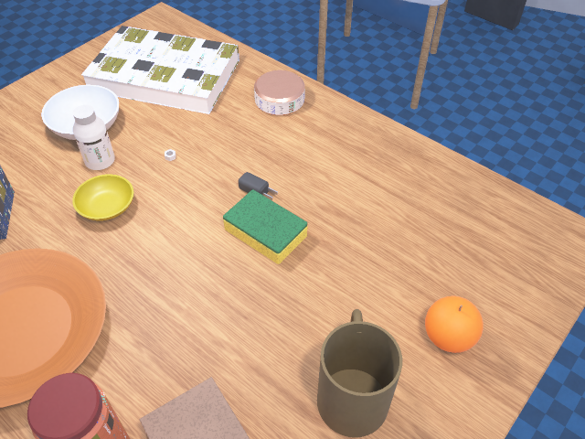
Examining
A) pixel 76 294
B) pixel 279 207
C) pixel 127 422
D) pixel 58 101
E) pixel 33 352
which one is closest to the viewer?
pixel 127 422

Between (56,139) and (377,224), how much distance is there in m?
0.531

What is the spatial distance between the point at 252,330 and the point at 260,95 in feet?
1.372

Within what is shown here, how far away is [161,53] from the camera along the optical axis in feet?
3.459

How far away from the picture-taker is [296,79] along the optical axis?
3.305 feet

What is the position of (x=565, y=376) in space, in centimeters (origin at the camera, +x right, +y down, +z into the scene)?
(72.8, 41.8, 159.5)

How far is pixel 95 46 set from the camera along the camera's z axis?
1.127m

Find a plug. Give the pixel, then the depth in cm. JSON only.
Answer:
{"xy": [255, 184], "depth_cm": 86.9}

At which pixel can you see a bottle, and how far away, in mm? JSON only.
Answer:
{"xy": [92, 138], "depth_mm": 870}

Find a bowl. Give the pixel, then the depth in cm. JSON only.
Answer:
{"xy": [103, 197], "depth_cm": 87.7}

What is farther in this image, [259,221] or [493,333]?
[259,221]

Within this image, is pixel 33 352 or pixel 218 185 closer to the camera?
pixel 33 352

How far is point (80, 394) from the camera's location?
20.96 inches

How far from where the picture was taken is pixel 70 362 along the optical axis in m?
0.693

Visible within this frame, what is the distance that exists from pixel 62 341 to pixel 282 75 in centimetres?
55.3

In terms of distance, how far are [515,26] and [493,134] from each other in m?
0.730

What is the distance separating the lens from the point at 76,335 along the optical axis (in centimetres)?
72.7

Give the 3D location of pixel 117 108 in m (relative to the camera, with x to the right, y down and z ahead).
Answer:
(-0.279, -0.177, 0.953)

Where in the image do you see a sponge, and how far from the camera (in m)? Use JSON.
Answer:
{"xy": [265, 226], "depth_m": 0.809}

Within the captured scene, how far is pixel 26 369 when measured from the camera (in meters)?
0.702

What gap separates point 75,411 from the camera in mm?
523
